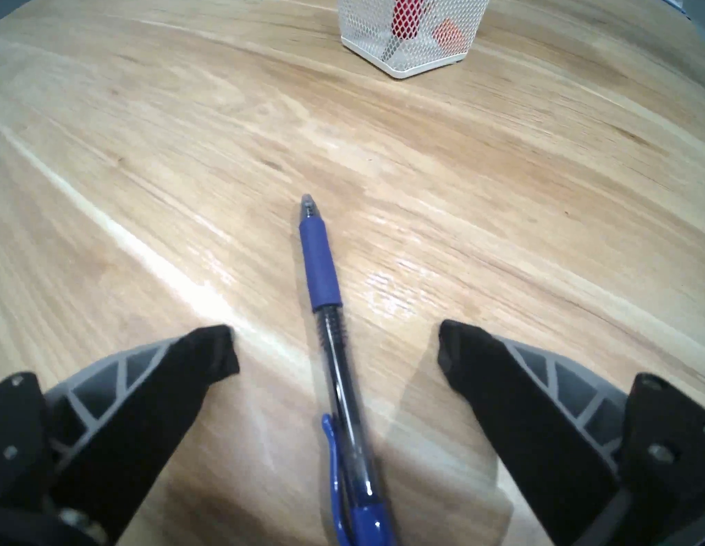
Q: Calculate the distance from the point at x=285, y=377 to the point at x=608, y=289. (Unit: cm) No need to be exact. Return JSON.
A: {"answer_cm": 13}
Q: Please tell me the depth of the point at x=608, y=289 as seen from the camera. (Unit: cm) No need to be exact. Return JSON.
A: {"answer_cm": 13}
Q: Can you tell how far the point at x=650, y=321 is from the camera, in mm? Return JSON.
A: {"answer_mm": 126}
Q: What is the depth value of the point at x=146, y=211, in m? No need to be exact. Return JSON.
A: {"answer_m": 0.14}
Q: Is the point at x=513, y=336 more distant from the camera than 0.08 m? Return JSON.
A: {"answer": true}
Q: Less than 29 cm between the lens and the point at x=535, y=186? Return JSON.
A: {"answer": true}
